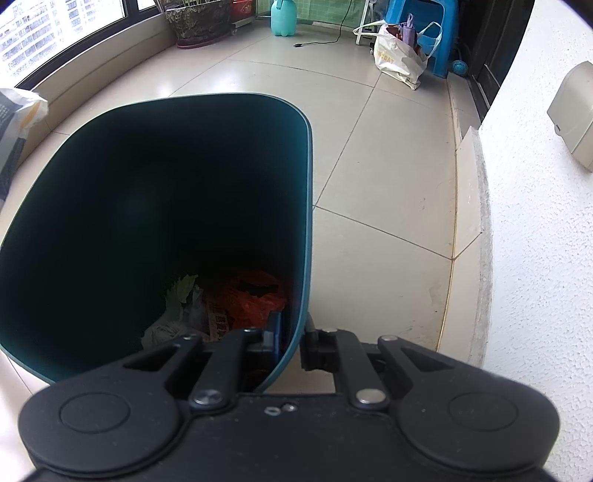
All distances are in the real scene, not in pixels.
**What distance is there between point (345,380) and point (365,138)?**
~0.642 m.

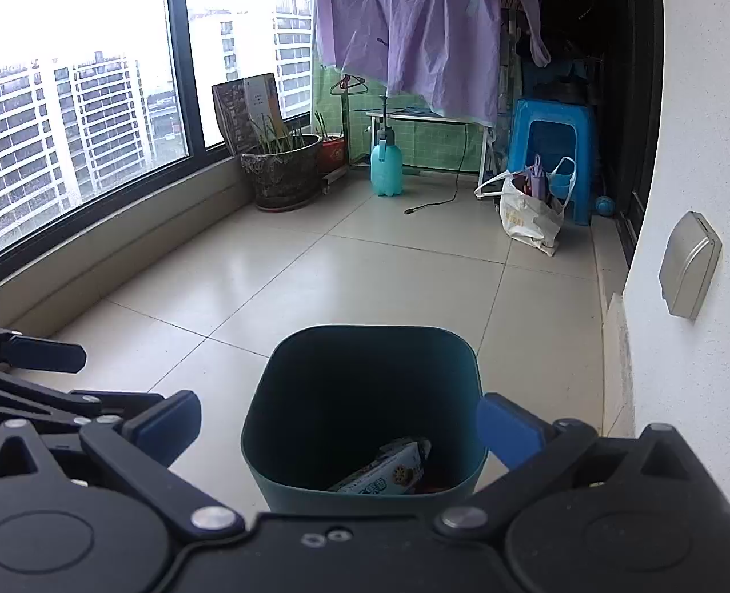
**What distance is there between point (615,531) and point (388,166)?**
~1.547 m.

